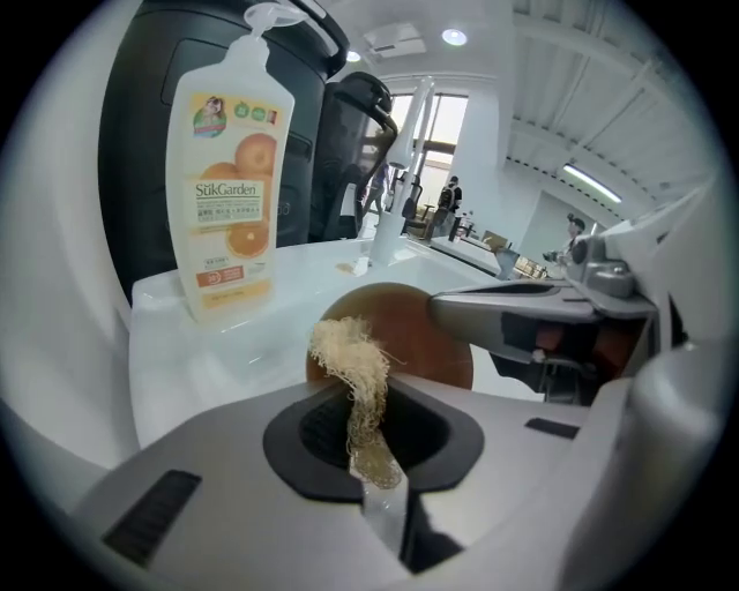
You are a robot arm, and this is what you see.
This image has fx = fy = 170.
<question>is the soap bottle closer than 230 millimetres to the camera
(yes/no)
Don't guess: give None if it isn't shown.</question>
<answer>yes</answer>
